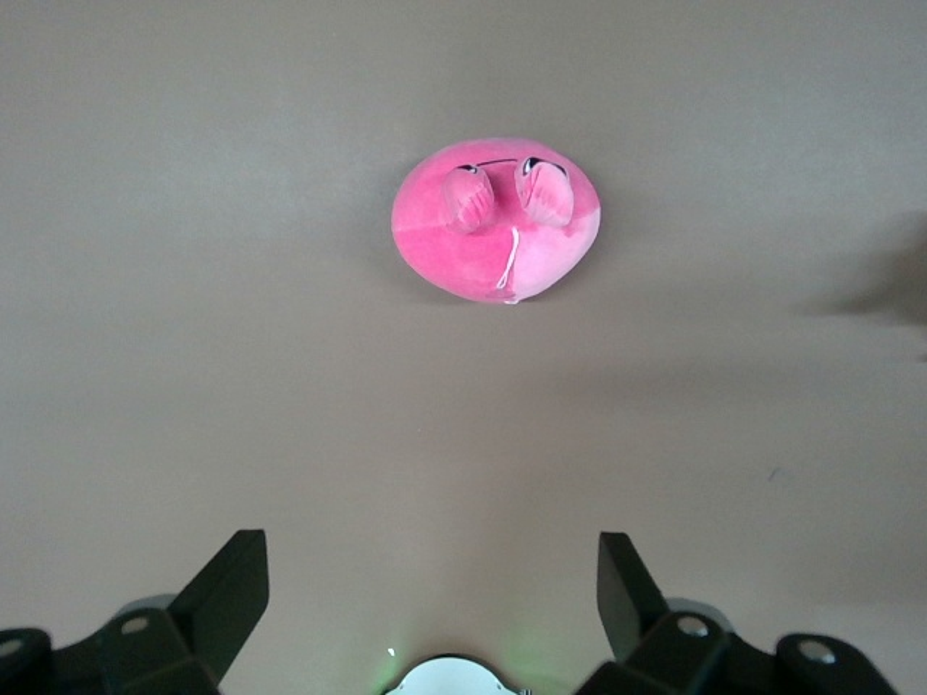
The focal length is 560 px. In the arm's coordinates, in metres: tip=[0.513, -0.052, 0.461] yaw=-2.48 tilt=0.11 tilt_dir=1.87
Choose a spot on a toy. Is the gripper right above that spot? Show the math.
Toy: at (497, 216)
Spot straight below the gripper: (474, 331)
Offset right in the image ≈ 0.025 m
Offset up in the image ≈ 0.115 m
Image right, in the arm's axes = (cos(yaw), sin(yaw)) = (cos(-2.48), sin(-2.48)) = (-0.789, -0.614)
Image up, in the arm's axes = (-sin(yaw), cos(yaw)) = (0.614, -0.789)
Move = offset right × image right + offset up × image up = 0.025 × (-0.789, -0.614) + 0.115 × (0.614, -0.789) = (0.051, -0.106) m
New position = tip + move = (0.513, -0.052) + (0.051, -0.106) = (0.564, -0.158) m
Length of the move = √(0.051² + (-0.106)²) = 0.118 m
Lined up (within 0.02 m)? 0.118 ≥ 0.02, so no
